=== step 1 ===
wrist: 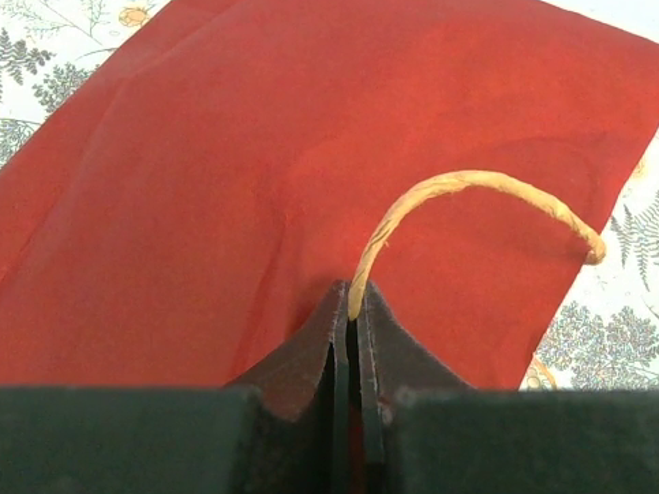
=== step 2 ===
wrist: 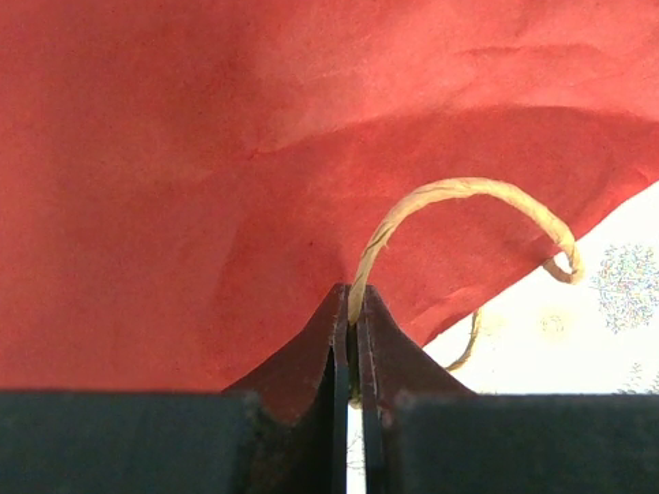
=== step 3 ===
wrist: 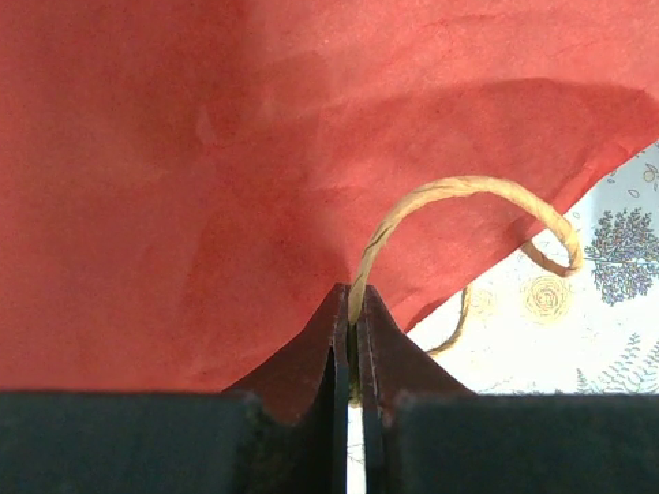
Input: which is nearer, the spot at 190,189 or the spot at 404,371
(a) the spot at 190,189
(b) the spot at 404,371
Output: b
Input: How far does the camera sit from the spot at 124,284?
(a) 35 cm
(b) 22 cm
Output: b
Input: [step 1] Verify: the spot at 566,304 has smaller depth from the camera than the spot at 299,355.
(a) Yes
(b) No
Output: b
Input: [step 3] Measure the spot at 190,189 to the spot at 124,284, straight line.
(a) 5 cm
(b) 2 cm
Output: a
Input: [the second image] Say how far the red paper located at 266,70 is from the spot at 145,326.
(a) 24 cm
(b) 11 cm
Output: b
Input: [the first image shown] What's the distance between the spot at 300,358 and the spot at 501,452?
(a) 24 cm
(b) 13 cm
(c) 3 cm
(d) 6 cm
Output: d
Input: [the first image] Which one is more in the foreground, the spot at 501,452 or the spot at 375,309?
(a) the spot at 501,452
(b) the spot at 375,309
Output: a
